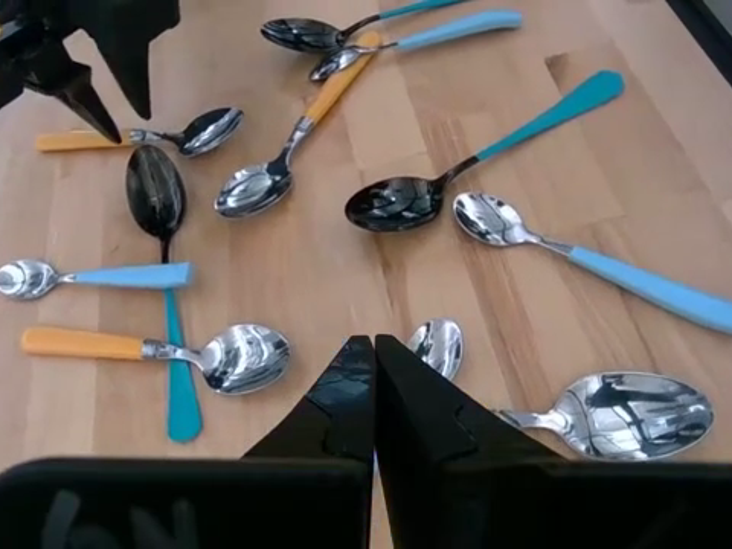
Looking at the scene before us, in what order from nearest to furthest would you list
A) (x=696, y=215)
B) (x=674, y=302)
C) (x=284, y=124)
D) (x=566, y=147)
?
(x=674, y=302)
(x=696, y=215)
(x=566, y=147)
(x=284, y=124)

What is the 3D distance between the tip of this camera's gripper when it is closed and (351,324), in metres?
0.174

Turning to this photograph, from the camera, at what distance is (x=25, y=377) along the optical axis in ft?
0.974

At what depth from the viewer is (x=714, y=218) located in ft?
0.933

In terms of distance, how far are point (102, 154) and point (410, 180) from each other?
248 millimetres

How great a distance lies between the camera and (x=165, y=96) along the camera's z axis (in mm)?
393

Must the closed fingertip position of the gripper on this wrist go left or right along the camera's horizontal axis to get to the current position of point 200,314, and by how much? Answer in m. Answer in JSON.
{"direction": "left", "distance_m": 0.103}

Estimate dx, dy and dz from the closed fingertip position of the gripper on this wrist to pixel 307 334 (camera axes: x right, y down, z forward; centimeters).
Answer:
(-3.4, 1.5, 17.4)

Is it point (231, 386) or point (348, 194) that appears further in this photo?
point (348, 194)

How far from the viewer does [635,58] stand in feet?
1.134

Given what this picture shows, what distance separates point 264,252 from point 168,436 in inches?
4.88

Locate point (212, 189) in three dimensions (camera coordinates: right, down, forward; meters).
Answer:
(-0.109, -0.060, 0.343)

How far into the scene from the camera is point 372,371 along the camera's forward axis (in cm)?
8.7

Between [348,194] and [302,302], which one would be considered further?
[348,194]

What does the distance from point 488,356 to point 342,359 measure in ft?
0.613

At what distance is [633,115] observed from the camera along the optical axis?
12.76 inches

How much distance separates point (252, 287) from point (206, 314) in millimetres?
33

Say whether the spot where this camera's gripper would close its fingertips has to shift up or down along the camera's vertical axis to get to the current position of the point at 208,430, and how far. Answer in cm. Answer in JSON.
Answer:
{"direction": "down", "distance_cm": 6.7}

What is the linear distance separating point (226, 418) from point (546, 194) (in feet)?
0.747

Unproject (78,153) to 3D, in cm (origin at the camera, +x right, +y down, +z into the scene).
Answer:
(-23.2, -9.8, 37.9)

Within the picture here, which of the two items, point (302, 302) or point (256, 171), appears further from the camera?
point (256, 171)

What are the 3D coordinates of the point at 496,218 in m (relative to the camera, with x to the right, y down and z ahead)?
(0.073, -0.032, 0.289)

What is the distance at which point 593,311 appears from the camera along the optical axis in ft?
0.884

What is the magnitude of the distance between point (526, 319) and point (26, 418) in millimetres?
301

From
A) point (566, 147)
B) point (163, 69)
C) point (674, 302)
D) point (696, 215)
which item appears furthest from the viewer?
point (163, 69)

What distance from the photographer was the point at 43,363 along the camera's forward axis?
0.299 metres

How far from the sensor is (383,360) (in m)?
0.093
